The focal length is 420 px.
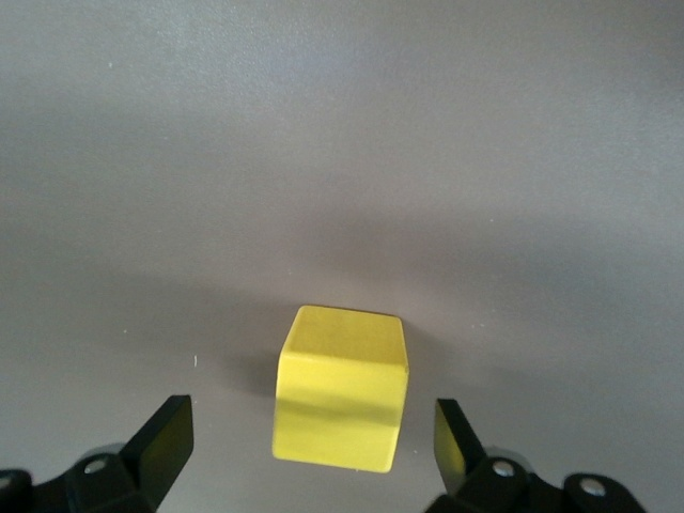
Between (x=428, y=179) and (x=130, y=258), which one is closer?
(x=428, y=179)

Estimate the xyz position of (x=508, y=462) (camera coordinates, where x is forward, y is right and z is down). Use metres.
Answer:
(0.106, 0.042, 0.053)

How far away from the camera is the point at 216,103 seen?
0.179m

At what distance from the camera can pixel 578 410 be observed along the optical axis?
0.669ft

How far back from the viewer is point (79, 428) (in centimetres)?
23.1

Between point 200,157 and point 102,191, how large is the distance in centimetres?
5.2

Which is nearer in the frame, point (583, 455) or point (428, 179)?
point (428, 179)

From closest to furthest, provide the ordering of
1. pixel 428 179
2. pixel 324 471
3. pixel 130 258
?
pixel 428 179 → pixel 130 258 → pixel 324 471

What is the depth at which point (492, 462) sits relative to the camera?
10.7cm

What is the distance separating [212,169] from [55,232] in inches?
3.46

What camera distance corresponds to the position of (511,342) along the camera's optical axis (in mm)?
197

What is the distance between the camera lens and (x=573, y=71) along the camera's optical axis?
164 millimetres

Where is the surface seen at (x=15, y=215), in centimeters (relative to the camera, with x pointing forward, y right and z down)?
(20.0, -16.1, -2.1)

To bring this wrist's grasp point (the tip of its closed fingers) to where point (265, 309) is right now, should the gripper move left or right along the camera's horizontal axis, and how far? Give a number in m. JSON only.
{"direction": "left", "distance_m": 0.028}

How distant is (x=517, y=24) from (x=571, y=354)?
14.8 centimetres

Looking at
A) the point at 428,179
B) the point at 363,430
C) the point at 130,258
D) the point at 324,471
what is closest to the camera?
the point at 363,430

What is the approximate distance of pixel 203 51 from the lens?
0.569 ft

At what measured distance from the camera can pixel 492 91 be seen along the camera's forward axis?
0.554ft

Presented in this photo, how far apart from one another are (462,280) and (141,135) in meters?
0.160

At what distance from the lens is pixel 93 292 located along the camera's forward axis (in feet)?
0.682

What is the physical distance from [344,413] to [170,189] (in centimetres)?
12.6

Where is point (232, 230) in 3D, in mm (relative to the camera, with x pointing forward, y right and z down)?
(193, -52, -13)

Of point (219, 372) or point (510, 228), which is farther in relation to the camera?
point (219, 372)

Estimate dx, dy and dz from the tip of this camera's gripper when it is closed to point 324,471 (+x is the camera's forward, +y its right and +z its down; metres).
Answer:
(0.062, 0.000, 0.058)

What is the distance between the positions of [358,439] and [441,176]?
11.4cm

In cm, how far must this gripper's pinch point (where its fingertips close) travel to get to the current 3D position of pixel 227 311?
7.1

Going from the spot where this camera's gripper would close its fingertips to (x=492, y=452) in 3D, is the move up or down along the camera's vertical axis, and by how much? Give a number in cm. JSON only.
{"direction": "down", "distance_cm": 3.9}
